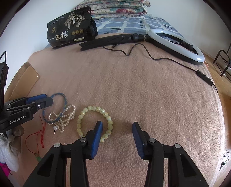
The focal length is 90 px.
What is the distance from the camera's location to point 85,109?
14.0 cm

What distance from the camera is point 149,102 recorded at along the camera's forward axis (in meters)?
0.140

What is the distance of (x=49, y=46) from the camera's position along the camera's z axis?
401mm

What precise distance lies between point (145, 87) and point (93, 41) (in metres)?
0.214

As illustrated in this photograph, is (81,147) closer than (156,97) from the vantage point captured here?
Yes

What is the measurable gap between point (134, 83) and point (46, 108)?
0.641 ft

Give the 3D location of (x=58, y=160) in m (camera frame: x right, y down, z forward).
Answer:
(-0.043, 0.046, 0.044)

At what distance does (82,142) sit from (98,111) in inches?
2.81

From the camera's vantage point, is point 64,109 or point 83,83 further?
point 83,83

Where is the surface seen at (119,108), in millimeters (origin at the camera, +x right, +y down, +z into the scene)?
(4, 13, 141)

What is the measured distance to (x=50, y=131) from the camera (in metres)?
0.128

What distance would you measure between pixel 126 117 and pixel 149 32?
1.038ft

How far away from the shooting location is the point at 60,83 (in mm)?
181

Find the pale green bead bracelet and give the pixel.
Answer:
(94, 122)

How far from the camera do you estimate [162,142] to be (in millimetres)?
107

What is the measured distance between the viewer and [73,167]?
41 millimetres

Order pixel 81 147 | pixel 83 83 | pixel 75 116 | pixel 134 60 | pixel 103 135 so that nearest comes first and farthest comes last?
pixel 81 147 < pixel 103 135 < pixel 75 116 < pixel 83 83 < pixel 134 60

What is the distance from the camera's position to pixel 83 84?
0.565 feet
